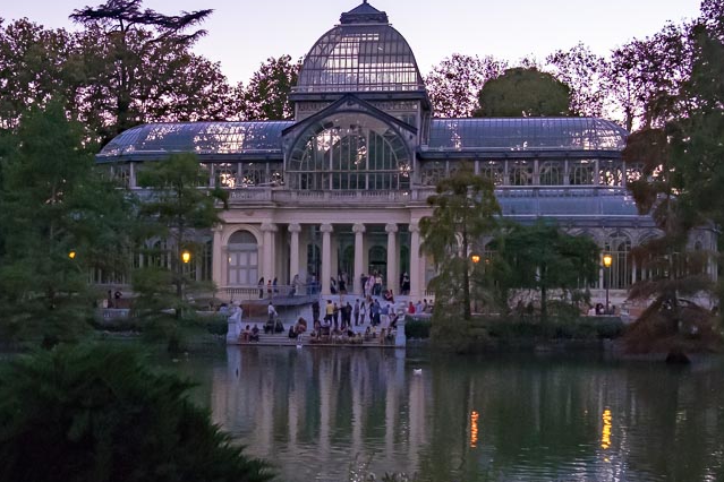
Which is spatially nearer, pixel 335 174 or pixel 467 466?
pixel 467 466

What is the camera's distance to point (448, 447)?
23.7m

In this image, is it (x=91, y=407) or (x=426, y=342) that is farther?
(x=426, y=342)

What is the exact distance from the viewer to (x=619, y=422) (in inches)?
1108

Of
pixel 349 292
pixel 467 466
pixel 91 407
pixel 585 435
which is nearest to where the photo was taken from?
pixel 91 407

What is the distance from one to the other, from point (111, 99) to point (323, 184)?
18.4 metres

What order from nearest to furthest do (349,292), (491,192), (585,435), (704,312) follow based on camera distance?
(585,435), (704,312), (491,192), (349,292)

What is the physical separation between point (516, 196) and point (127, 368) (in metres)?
52.9

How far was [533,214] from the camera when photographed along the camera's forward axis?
2420 inches

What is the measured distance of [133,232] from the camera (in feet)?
160

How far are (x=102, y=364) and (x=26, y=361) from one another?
2.28 ft

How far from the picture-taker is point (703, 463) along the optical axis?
22.8 m

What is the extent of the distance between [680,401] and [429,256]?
2430 centimetres

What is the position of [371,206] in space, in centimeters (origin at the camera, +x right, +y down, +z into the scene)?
(43, -166, 6374)

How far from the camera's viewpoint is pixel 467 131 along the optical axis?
66.1 m

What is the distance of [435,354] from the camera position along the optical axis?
1794 inches

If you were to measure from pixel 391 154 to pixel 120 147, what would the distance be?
14.1m

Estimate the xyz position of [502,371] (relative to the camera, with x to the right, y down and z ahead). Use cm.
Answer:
(417, 389, 3969)

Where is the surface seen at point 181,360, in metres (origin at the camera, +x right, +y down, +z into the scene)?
(-5.80, 3.85, 42.43)

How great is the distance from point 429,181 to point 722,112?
43.3 meters

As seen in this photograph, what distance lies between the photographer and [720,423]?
2821 centimetres

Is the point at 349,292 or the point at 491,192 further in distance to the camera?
the point at 349,292

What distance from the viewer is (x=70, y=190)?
1678 inches
